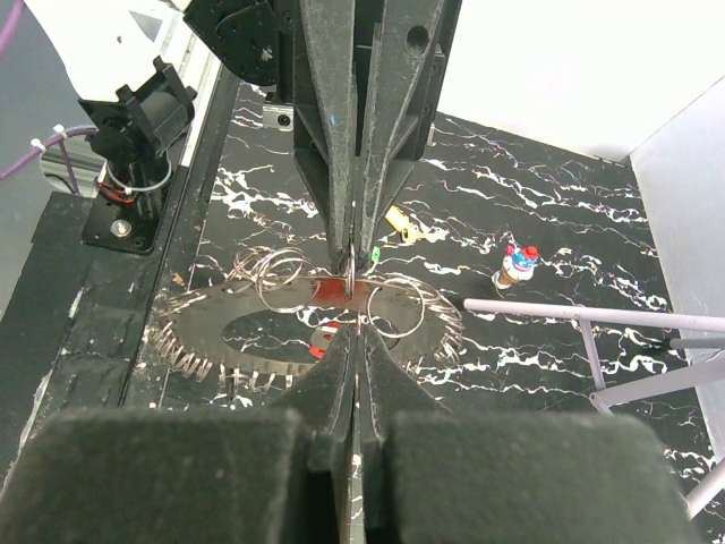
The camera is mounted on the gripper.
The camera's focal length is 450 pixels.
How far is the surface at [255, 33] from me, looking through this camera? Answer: 0.256 m
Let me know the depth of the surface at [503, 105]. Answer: 0.756 m
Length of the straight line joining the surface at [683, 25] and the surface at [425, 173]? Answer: 0.416 m
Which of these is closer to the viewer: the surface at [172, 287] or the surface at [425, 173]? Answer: The surface at [172, 287]
